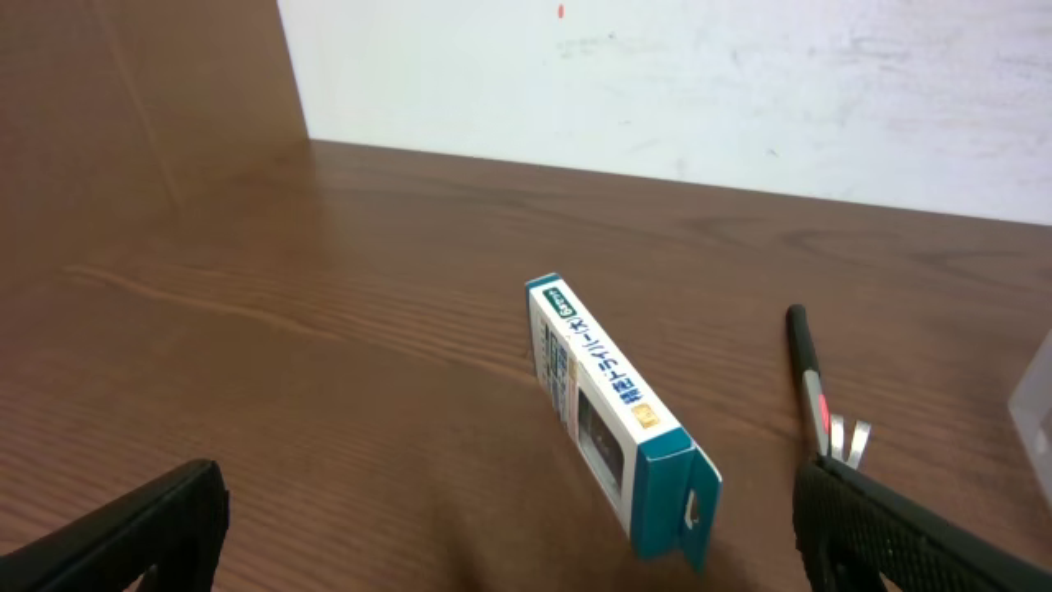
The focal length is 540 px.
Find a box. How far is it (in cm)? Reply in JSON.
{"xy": [651, 467], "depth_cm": 20.6}
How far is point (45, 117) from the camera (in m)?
0.43
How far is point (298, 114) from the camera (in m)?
0.70
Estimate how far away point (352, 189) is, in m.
0.59
